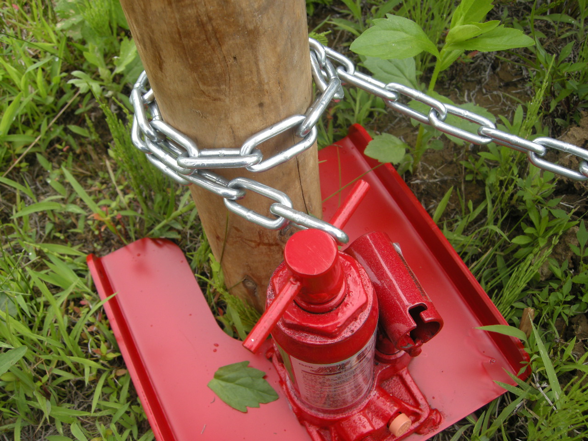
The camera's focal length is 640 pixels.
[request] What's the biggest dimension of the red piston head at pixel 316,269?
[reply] Best guess, 5.8cm.
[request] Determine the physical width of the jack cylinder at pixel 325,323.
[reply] Somewhere near 8.2cm.
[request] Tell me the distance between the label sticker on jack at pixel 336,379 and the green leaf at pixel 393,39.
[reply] About 32.3cm, straight-line.
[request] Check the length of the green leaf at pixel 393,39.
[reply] Roughly 7.6cm at its longest.
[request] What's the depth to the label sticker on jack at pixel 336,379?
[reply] Depth: 53.6cm.
